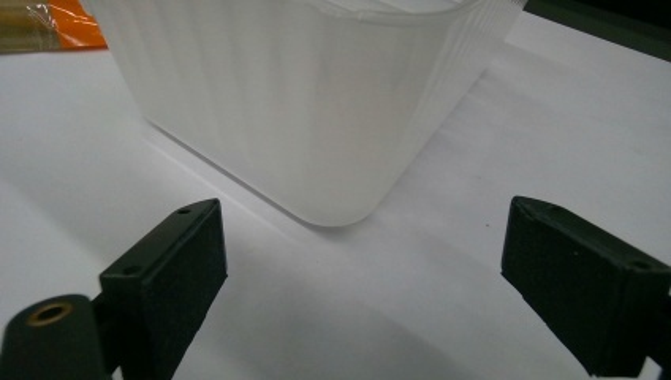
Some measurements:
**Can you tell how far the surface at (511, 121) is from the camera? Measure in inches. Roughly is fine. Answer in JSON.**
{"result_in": 9}

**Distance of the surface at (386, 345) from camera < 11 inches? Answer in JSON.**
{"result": true}

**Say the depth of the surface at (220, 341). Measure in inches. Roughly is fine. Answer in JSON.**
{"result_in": 4}

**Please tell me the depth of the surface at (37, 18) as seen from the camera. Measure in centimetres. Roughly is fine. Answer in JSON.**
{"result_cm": 20}

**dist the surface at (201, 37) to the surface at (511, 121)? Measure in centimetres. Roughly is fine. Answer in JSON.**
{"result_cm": 20}

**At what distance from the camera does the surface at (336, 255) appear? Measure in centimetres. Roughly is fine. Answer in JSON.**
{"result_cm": 14}

